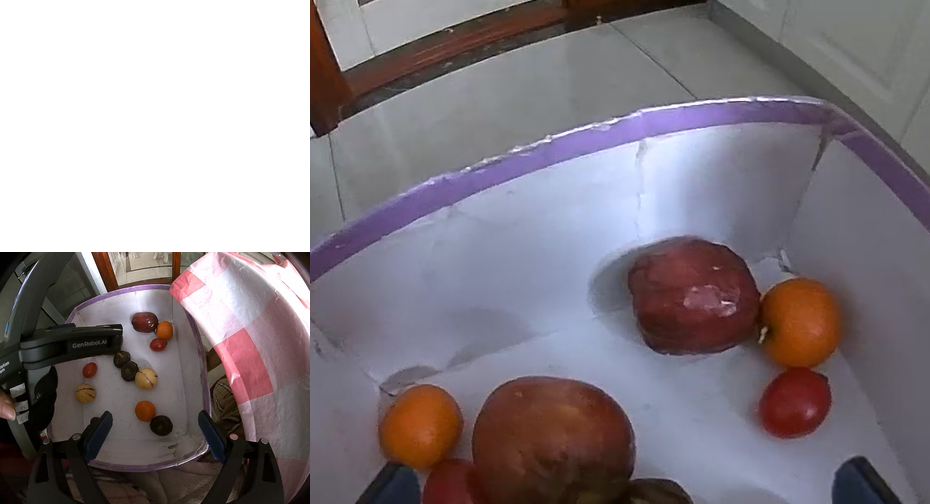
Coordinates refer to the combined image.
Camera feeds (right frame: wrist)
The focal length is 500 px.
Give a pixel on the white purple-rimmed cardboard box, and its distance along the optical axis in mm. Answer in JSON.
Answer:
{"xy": [499, 172], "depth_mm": 181}

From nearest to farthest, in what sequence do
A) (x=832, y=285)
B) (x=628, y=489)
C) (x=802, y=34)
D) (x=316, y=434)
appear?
(x=316, y=434) < (x=628, y=489) < (x=832, y=285) < (x=802, y=34)

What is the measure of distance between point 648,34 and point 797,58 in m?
0.420

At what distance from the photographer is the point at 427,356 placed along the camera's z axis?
23.2 cm

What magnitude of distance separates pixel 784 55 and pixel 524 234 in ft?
3.726

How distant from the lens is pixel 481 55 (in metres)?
1.268

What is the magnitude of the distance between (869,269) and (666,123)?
113 millimetres

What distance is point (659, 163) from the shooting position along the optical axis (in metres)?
0.210

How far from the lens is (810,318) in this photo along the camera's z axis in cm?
22.2

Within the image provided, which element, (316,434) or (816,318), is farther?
(816,318)

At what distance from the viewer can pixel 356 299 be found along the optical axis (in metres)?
0.181

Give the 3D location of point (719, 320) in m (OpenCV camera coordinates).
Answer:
(0.044, 0.030, 0.220)

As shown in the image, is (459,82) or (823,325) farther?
(459,82)

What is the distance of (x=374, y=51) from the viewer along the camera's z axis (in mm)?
1270

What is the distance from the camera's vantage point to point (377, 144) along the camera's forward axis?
1080 millimetres

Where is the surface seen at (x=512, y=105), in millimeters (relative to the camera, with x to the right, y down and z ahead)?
(-250, -352, 1132)

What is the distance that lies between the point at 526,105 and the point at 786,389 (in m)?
1.041

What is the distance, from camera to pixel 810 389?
0.706 ft
